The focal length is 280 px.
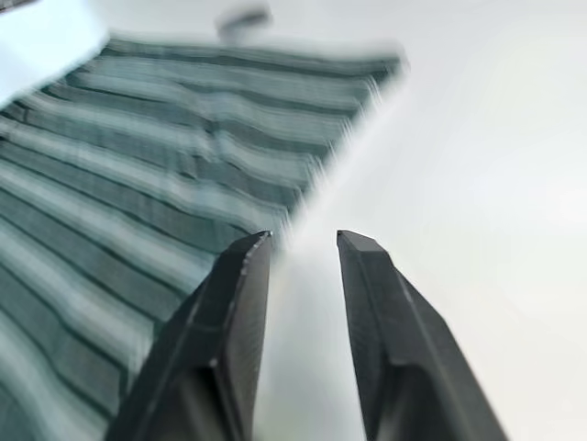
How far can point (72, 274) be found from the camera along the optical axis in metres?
0.163

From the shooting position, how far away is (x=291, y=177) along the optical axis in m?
0.165

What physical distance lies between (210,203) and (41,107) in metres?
0.277

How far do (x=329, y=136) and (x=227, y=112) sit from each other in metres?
0.087

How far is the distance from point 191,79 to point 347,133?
0.166m

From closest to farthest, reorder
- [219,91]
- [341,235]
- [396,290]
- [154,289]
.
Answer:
[396,290] < [341,235] < [154,289] < [219,91]

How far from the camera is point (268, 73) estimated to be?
8.96 inches

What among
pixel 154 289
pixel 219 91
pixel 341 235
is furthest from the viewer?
pixel 219 91

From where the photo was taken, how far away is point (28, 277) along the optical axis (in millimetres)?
177

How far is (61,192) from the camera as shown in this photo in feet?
0.708

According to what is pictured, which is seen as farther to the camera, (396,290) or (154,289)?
(154,289)

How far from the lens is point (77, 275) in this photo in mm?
162

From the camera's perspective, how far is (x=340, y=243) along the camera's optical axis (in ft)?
0.280

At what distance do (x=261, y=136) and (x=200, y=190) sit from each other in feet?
0.181

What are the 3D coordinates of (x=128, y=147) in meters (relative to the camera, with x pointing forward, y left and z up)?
(0.223, 0.132, 0.069)

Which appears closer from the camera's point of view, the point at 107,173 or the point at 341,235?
the point at 341,235

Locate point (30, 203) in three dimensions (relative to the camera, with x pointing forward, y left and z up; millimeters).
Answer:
(218, 208, 24)

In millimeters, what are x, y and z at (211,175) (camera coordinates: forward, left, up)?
(184, 55, 39)

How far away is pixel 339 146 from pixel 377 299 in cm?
13.0

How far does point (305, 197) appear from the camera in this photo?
0.156 meters

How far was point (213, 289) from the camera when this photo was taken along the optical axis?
0.063 m

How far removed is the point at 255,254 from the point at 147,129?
212mm
